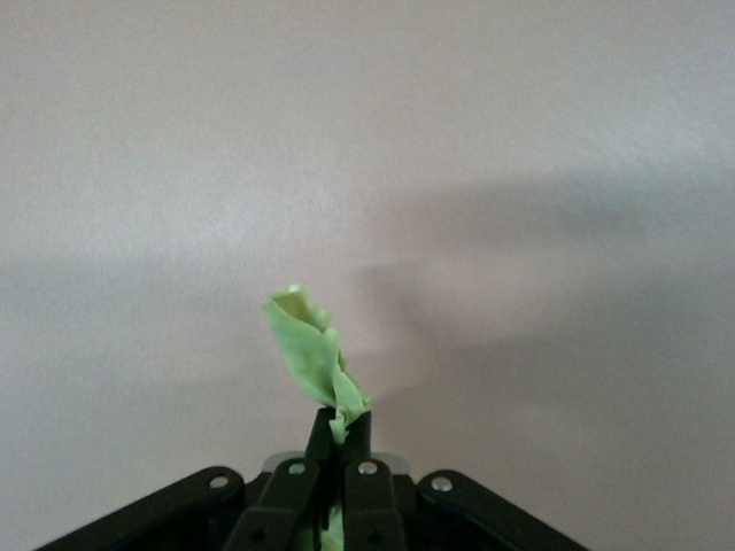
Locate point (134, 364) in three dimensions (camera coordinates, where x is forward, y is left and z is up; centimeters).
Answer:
(23.3, 12.5, -4.4)

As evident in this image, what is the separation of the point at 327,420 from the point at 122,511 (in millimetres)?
65

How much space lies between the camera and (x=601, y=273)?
213mm

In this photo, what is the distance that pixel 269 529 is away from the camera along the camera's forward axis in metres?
0.087

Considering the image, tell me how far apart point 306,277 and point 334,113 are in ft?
0.262

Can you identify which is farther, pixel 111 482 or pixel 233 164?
pixel 111 482

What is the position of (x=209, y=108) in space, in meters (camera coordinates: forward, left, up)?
(0.212, 0.078, 0.083)

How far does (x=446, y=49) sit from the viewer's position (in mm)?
203

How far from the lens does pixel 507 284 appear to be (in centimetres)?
21.6

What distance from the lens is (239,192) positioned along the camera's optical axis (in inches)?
8.55

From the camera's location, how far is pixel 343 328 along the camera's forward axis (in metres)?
0.224

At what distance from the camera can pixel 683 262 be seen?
21.0 centimetres

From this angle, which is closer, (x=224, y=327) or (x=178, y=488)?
(x=178, y=488)

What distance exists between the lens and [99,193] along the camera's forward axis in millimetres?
222

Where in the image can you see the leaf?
[304,350]

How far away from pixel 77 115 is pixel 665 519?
361 mm

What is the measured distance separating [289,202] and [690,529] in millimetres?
265
